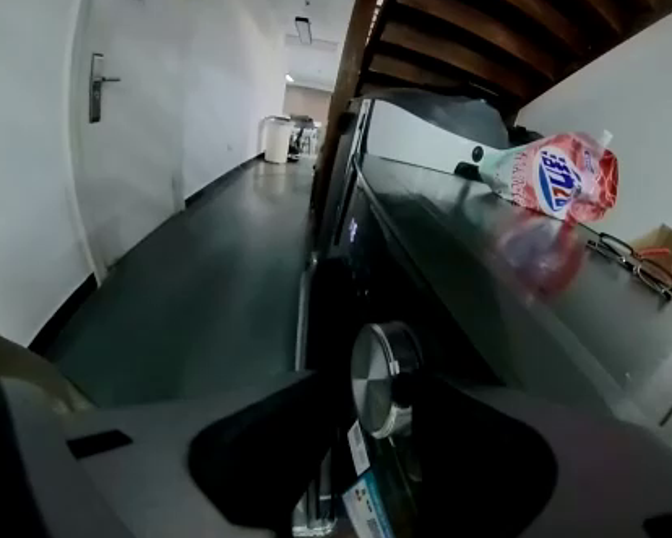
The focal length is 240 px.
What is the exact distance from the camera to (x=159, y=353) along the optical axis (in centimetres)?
90.2

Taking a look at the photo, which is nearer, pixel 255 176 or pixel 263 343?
pixel 263 343

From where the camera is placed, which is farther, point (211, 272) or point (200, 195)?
point (200, 195)

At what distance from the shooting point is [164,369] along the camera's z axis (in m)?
0.850

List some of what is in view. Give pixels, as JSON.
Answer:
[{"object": "dial", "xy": [385, 377]}]

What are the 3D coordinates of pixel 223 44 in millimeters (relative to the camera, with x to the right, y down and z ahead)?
(-1213, -2192, 1825)

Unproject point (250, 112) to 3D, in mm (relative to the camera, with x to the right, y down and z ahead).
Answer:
(-1379, -2370, 3327)

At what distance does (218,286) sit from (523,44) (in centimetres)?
231.6

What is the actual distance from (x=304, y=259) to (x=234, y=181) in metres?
1.996

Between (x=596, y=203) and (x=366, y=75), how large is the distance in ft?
5.805

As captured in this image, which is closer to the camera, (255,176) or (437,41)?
(437,41)

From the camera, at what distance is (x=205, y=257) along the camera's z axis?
1.527 m

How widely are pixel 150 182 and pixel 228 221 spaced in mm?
679

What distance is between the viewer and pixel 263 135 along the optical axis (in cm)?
426.9

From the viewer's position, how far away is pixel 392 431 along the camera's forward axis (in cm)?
11.0

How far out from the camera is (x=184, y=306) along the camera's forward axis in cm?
114.7

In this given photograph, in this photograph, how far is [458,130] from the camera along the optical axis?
24.00 inches

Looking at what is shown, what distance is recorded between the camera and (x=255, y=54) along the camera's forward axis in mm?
2705
